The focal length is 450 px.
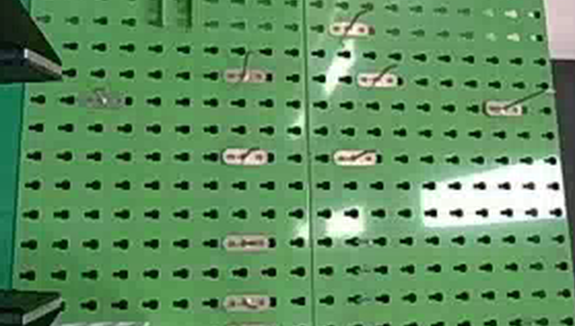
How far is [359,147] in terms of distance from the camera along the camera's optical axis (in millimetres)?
827

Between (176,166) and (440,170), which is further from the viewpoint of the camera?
(440,170)

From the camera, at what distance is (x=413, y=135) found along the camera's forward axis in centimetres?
85.0

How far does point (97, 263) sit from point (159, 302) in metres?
0.12

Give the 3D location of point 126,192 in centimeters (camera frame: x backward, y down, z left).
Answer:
(-73.5, 5.1, 27.4)

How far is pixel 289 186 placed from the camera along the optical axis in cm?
79.1

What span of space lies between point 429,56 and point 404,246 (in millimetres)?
367

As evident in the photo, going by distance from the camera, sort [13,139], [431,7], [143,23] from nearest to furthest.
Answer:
[13,139] → [143,23] → [431,7]

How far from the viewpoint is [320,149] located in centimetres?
81.3

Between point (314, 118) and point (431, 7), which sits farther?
point (431, 7)

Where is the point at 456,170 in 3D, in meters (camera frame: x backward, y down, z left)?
(-0.852, 0.015, -0.311)

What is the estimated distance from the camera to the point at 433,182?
2.755 ft

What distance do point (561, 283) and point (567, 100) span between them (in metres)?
0.39

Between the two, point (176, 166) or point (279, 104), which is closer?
point (176, 166)

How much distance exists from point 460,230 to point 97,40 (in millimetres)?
738

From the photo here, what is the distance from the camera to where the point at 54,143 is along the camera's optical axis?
0.73m

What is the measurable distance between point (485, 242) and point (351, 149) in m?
0.30

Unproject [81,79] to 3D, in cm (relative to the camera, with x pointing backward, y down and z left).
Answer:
(-75.8, -14.6, 36.1)

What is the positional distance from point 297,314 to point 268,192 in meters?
0.21

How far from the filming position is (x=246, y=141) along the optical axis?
0.79 meters

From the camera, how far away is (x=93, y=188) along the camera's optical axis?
0.75m

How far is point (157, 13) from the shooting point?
80.7cm

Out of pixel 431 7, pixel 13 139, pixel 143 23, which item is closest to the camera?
pixel 13 139
